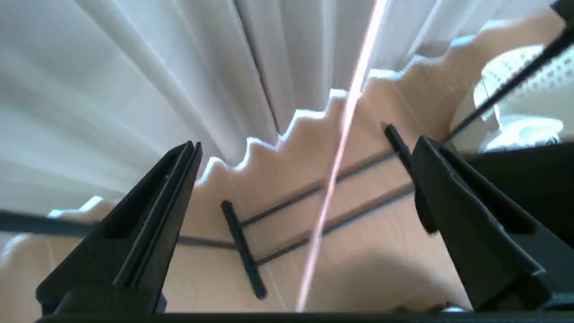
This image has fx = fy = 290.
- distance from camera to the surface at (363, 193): 1158 millimetres
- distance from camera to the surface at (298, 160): 1216 millimetres
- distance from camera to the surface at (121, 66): 622 millimetres
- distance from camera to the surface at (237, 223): 1149 millimetres
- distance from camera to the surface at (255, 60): 784 millimetres
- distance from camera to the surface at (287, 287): 1087 millimetres
